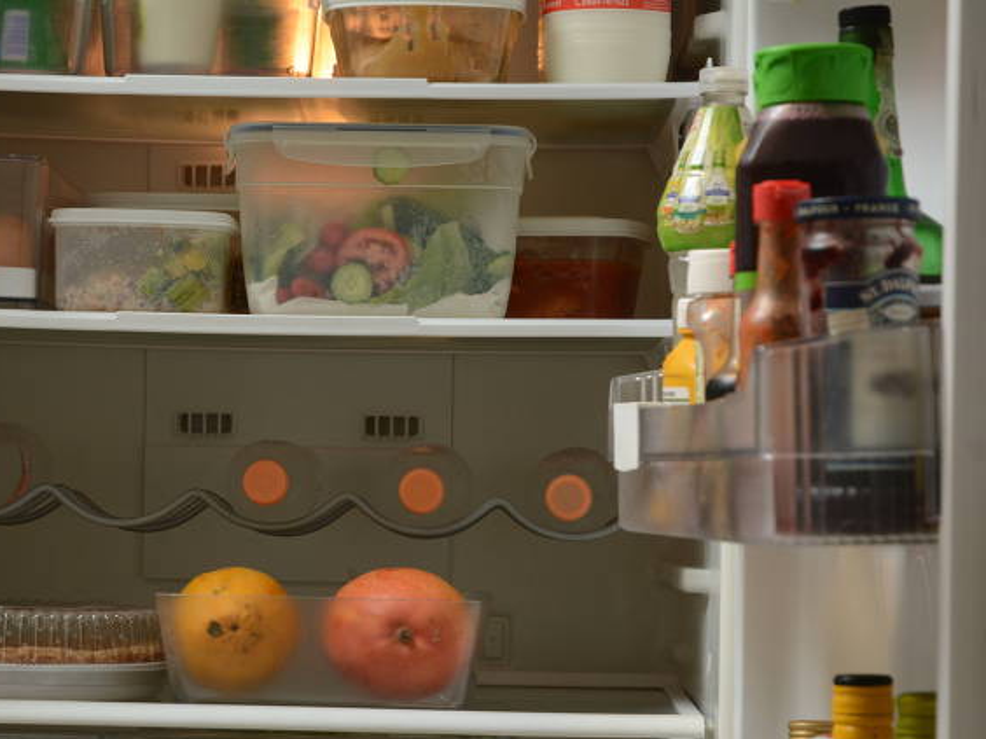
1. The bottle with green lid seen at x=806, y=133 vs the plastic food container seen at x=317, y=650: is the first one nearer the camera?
yes
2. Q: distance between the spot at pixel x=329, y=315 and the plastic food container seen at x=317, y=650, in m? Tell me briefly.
Estimated: 0.23 m.
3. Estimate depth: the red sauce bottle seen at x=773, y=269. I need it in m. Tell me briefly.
Depth: 1.24 m.
